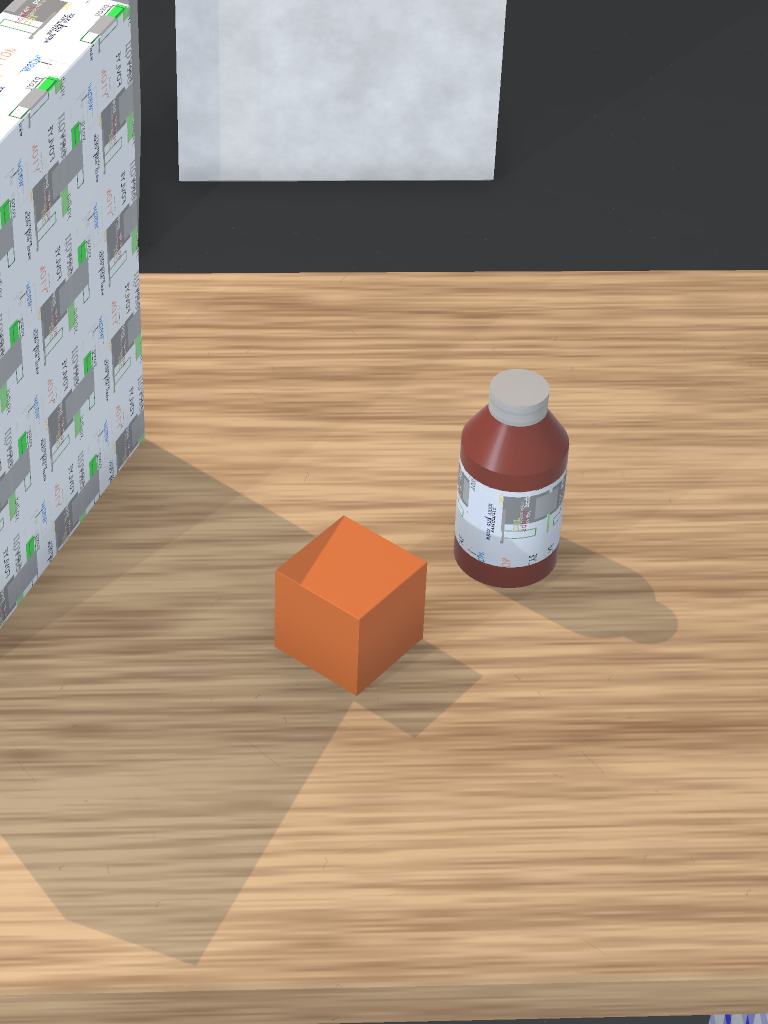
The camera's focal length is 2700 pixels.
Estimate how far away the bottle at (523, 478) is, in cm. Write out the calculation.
Real size: about 5.5 cm
Edges: (458, 473), (565, 482)
Apparent size = sqrt((565 - 458)^2 + (482 - 473)^2) = 107 px
Depth = focal length * real size / apparent size = 2700 * 5.5 / 107 = 138.8 cm
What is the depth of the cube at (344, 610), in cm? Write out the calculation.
Real size: about 7.5 cm
Edges: (311, 667), (387, 540)
Apparent size = sqrt((387 - 311)^2 + (667 - 540)^2) = 148 px
Depth = focal length * real size / apparent size = 2700 * 7.5 / 148 = 136.8 cm
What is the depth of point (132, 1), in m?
2.901
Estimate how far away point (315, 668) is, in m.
1.362
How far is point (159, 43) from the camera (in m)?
3.323
